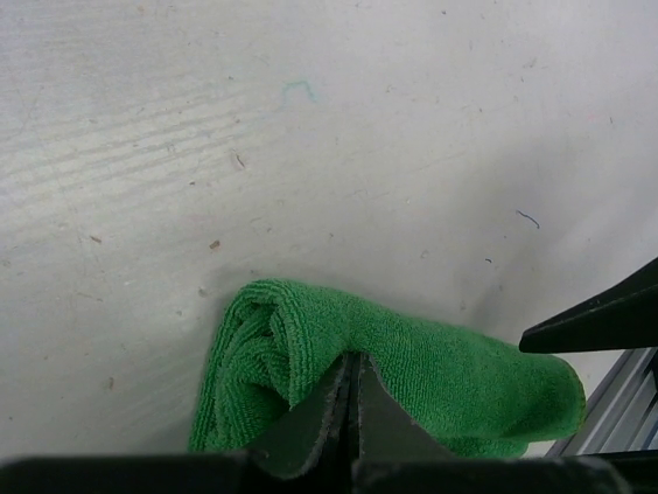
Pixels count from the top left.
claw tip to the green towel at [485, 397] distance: 5.2 centimetres
